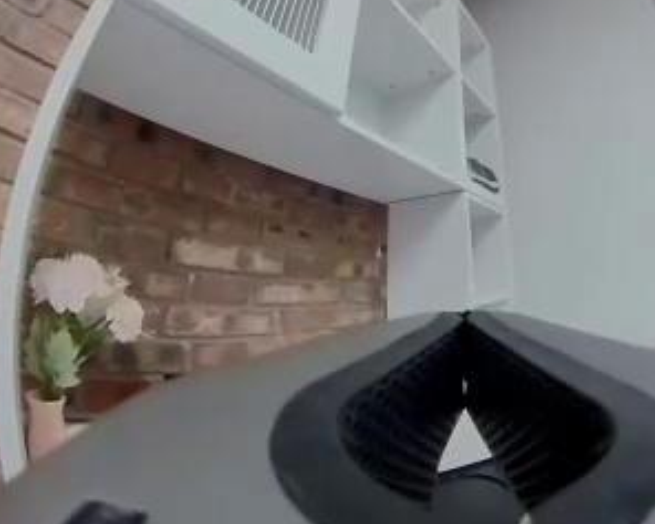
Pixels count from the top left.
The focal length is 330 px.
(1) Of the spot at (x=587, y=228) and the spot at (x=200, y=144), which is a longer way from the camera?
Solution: The spot at (x=587, y=228)
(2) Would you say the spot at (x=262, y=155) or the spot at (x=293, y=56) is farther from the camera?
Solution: The spot at (x=262, y=155)
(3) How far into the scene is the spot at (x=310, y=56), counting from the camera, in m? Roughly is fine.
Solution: ~0.38 metres
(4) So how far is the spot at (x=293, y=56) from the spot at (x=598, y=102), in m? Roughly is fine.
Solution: ~1.28 metres
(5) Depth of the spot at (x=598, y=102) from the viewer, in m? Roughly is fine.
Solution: ~0.91 metres
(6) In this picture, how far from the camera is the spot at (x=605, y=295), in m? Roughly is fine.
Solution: ~0.94 metres
